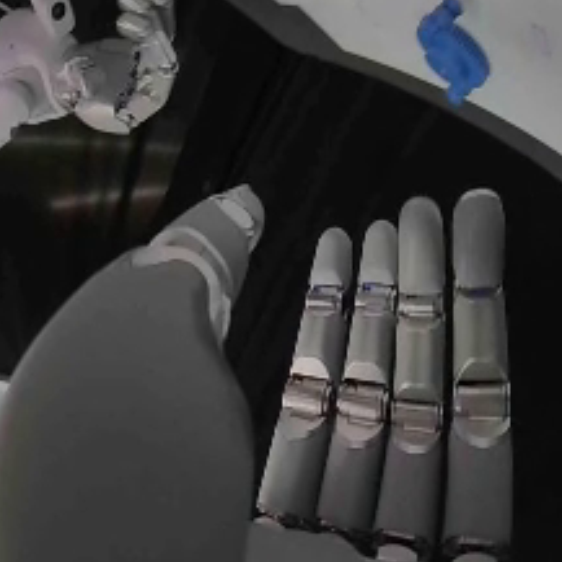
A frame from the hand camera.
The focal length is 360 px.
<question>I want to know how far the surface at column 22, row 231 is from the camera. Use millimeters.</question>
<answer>1017 mm, roughly.</answer>
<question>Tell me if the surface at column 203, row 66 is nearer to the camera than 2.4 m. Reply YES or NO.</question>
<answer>YES</answer>
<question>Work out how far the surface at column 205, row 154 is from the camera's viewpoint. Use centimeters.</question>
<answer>The depth is 119.4 cm.</answer>
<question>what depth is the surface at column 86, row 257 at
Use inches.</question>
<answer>The surface at column 86, row 257 sits about 45.9 in away.</answer>
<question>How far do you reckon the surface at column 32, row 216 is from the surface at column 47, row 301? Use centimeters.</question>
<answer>30.3 cm</answer>
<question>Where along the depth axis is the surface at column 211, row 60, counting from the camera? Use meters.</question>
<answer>It's 1.052 m away.</answer>
